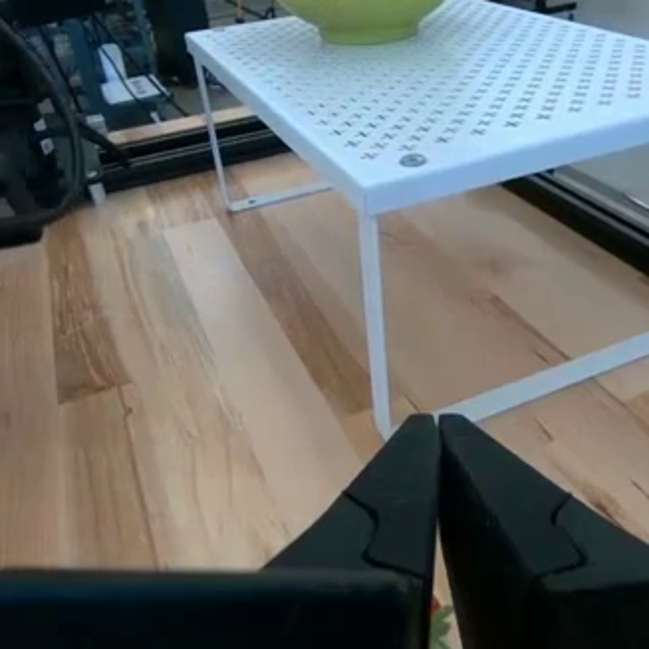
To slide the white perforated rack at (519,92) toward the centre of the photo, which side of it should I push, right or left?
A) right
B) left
A) right

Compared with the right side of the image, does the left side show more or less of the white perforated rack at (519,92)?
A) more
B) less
B) less

